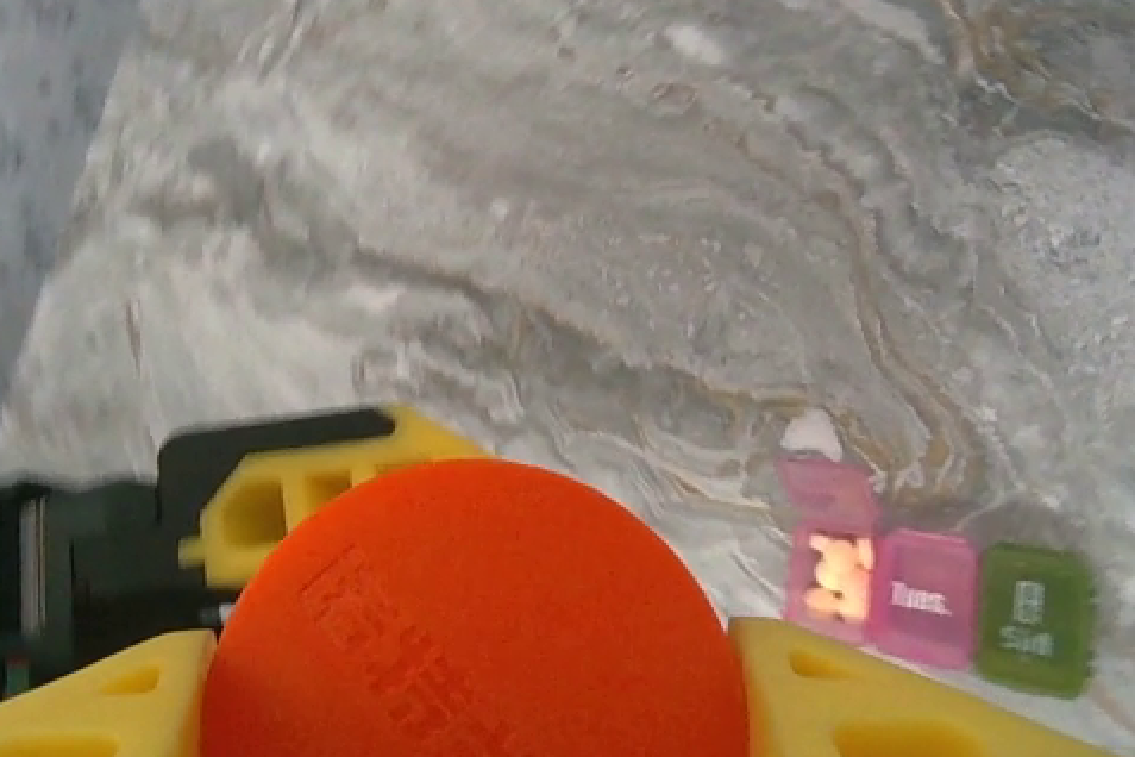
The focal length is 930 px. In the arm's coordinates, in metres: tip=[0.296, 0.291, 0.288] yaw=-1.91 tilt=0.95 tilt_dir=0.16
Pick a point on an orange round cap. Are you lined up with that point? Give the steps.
Orange round cap: pixel (474, 677)
Spot straight below the gripper: (468, 684)
Gap right in the picture ≈ 0.009 m
Gap up in the picture ≈ 0.001 m
Picture right, in the arm's axes = (cos(yaw), sin(yaw)) = (cos(-1.91), sin(-1.91)) = (-0.333, -0.943)
Picture up, in the arm's axes = (-sin(yaw), cos(yaw)) = (0.943, -0.333)
Move = gap right · picture right + gap up · picture up = 0.009 · (-0.333, -0.943) + 0.001 · (0.943, -0.333) = (-0.002, -0.009) m
Goal = tip + move = (0.296, 0.291) + (-0.002, -0.009) = (0.294, 0.282) m
Length of the move = √((-0.002)² + (-0.009)²) = 0.009 m
Lined up (within 0.02 m)? 0.009 < 0.02, so yes
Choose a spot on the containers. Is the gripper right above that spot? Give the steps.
Containers: pixel (931, 593)
Spot straight below the gripper: (468, 684)
Gap right in the picture ≈ 0.009 m
Gap up in the picture ≈ 0.021 m
Picture right, in the arm's axes = (cos(yaw), sin(yaw)) = (cos(-1.91), sin(-1.91)) = (-0.333, -0.943)
Picture up, in the arm's axes = (-sin(yaw), cos(yaw)) = (0.943, -0.333)
Move = gap right · picture right + gap up · picture up = 0.009 · (-0.333, -0.943) + 0.021 · (0.943, -0.333) = (0.017, -0.015) m
Goal = tip + move = (0.296, 0.291) + (0.017, -0.015) = (0.313, 0.276) m
Length of the move = √(0.017² + (-0.015)²) = 0.023 m
Lined up (within 0.02 m)? 0.023 ≥ 0.02, so no
